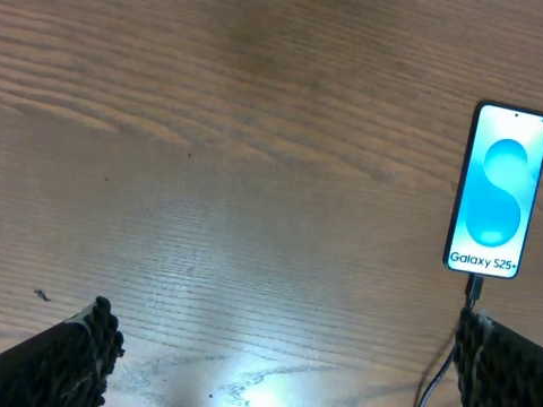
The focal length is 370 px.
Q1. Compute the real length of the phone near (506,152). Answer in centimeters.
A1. 15.7 centimeters.

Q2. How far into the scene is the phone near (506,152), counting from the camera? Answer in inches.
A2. 13.3 inches.

